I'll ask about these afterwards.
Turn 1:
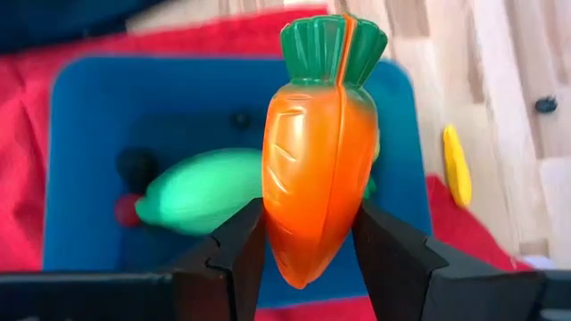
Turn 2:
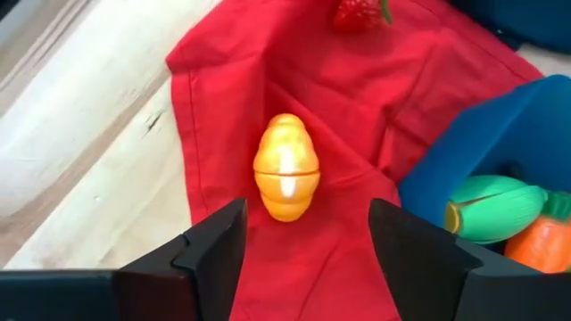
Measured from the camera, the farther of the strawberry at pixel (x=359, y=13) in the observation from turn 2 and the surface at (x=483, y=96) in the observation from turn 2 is the surface at (x=483, y=96) in the observation from turn 2.
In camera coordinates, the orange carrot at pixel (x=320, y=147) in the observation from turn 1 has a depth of eight centimetres.
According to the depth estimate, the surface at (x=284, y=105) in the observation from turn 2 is twenty centimetres from the camera.
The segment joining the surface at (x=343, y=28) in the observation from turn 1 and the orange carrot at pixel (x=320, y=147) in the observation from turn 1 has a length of three centimetres.
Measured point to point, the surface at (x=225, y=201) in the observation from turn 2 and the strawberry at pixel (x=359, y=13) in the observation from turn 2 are sixteen centimetres apart.
